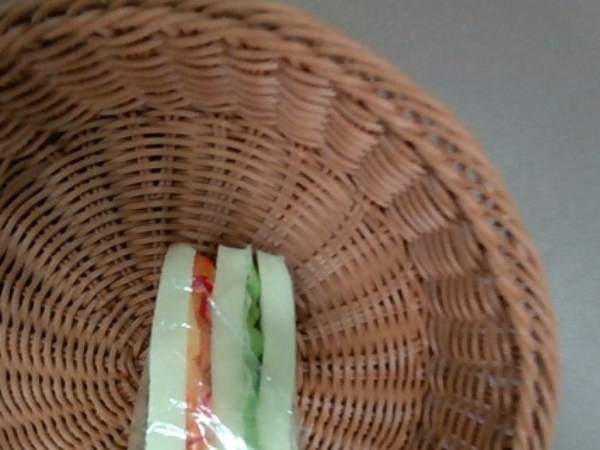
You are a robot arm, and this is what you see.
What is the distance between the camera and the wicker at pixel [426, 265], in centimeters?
23 cm

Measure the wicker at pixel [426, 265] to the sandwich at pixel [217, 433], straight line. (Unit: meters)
0.11 m

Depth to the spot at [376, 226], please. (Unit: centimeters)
23 cm

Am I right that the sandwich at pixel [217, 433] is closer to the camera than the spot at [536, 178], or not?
yep

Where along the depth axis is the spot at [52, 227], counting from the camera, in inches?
9 in

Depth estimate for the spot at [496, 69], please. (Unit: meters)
0.23 m

